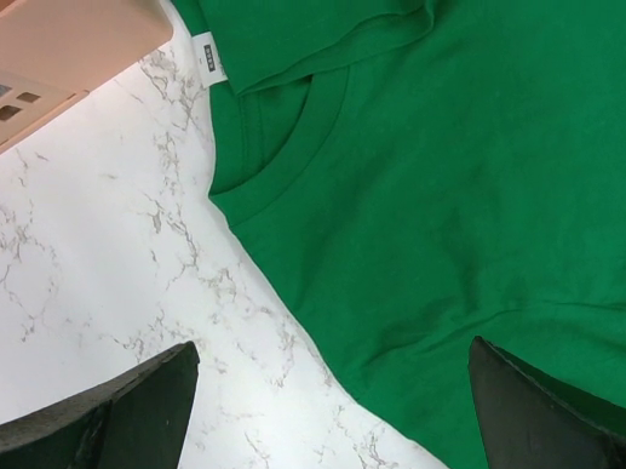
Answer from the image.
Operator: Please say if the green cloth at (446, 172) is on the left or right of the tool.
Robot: The green cloth at (446, 172) lies to the gripper's right.
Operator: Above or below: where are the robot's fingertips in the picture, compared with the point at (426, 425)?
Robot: In the picture, the robot's fingertips are above the point at (426, 425).
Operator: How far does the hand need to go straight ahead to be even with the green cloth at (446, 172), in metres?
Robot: Looking down the gripper's axis, the fingertips are behind the green cloth at (446, 172) by 0.144 m.
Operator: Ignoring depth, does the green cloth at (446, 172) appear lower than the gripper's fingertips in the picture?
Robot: No.
